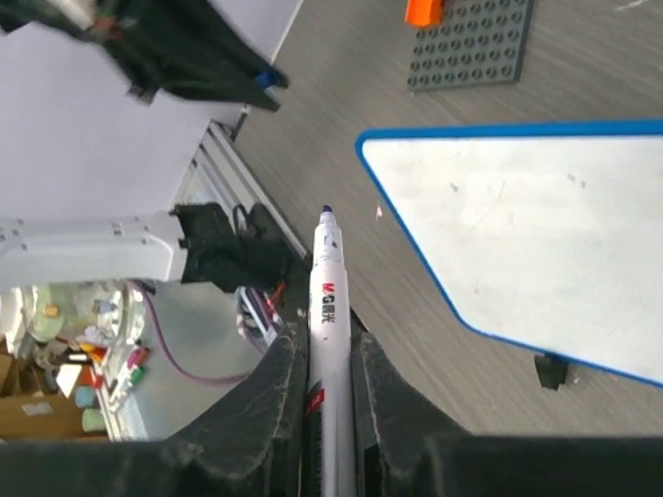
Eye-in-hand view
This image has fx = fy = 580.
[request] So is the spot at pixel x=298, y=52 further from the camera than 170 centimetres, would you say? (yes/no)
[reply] no
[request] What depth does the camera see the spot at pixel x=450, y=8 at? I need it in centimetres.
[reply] 57.1 centimetres
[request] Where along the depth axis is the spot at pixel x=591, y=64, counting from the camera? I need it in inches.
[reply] 18.2 inches
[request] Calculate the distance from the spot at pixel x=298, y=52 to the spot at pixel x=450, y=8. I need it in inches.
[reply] 10.2 inches
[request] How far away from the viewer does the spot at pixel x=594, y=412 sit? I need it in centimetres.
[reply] 42.1 centimetres
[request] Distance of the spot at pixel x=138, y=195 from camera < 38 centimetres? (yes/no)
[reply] no
